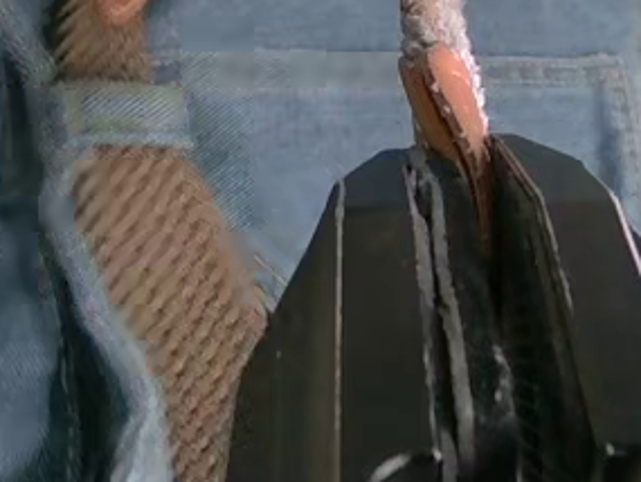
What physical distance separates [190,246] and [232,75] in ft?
0.194

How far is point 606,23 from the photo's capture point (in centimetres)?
34.8

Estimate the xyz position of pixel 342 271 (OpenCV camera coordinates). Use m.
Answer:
(0.002, 0.002, 0.070)

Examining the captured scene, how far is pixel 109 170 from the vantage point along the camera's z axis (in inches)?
7.68

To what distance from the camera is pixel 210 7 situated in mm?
237

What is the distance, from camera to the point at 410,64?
92 mm

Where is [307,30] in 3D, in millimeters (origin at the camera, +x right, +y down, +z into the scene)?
(-4, -62, 256)

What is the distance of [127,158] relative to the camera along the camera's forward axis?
19.8 cm

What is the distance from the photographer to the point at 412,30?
0.096 meters

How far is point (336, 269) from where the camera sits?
7.0 centimetres

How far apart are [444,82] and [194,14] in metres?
0.158

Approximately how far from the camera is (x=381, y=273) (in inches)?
2.74

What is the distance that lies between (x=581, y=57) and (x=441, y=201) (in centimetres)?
28.1

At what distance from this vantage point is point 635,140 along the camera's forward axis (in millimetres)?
352

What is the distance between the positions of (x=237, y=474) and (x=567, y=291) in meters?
0.027

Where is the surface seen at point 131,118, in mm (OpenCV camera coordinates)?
(-42, -28, 199)
